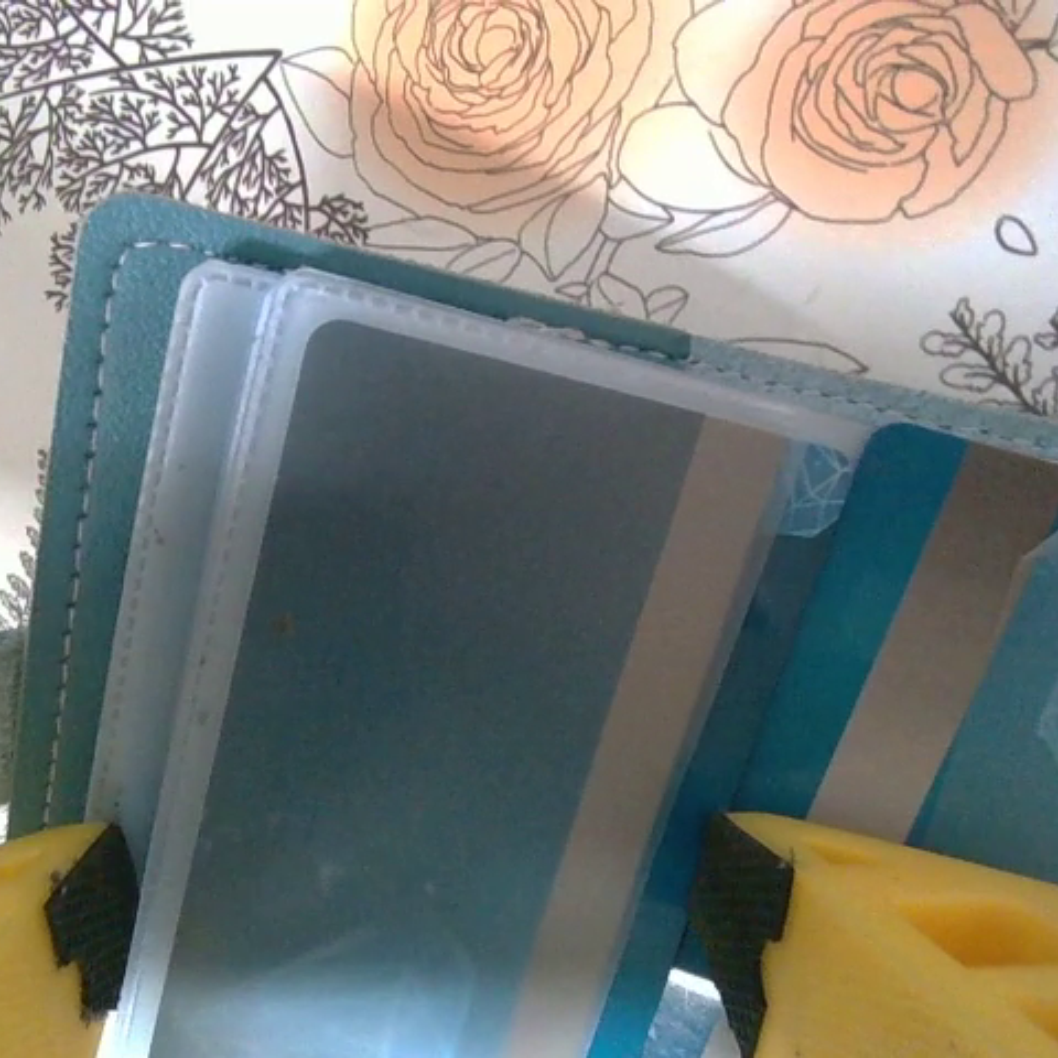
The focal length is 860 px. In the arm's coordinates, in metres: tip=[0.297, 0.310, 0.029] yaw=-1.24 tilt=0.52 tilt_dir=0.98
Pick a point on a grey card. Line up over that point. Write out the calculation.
Grey card: pixel (428, 708)
Spot straight below the gripper: (422, 856)
Offset right in the image ≈ 0.004 m
Offset up in the image ≈ 0.019 m
Image right, in the arm's axes = (cos(yaw), sin(yaw)) = (cos(-1.24), sin(-1.24)) = (0.325, -0.946)
Image up, in the arm's axes = (-sin(yaw), cos(yaw)) = (0.946, 0.325)
Move = offset right × image right + offset up × image up = 0.004 × (0.325, -0.946) + 0.019 × (0.946, 0.325) = (0.019, 0.002) m
Target = tip + move = (0.297, 0.310) + (0.019, 0.002) = (0.316, 0.312) m
Distance to move = √(0.019² + 0.002²) = 0.019 m
Lined up already (within 0.02 m)? 0.019 < 0.02, so yes
